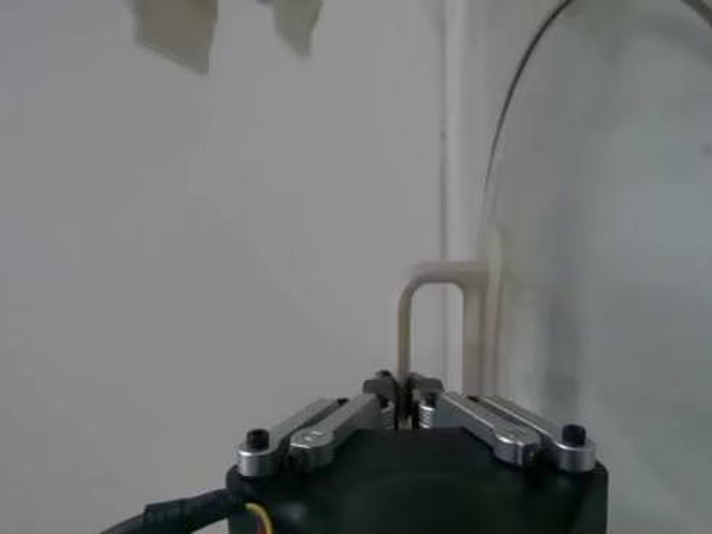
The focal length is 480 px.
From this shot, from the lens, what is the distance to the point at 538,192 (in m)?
0.24

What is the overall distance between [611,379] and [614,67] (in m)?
0.11

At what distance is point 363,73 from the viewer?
0.56 m

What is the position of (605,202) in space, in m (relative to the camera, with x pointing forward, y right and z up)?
(0.173, 0.093, 0.024)

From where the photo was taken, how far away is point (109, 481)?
65.0cm

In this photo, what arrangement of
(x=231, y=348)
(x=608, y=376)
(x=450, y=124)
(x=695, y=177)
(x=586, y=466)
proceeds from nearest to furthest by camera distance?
(x=695, y=177) < (x=586, y=466) < (x=608, y=376) < (x=450, y=124) < (x=231, y=348)

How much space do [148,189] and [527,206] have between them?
0.48 metres

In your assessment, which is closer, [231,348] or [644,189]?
[644,189]

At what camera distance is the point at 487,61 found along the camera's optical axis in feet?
1.14

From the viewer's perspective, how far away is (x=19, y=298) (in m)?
0.60

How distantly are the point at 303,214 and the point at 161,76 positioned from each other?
22.4 centimetres

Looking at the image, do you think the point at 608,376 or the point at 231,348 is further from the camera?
the point at 231,348

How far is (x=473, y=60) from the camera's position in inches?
15.40

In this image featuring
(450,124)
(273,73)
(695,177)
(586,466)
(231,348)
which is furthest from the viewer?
(231,348)

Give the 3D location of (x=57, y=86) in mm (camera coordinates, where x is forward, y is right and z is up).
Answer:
(558, -342, 207)

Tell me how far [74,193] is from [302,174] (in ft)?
0.90

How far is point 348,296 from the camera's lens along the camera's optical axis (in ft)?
1.96

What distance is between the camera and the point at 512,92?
0.935 ft

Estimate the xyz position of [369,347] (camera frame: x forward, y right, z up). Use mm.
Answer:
(606, 17, -102)

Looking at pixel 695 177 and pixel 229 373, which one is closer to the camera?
pixel 695 177

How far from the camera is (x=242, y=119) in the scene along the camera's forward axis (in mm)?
569

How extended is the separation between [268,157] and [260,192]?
4.3 centimetres
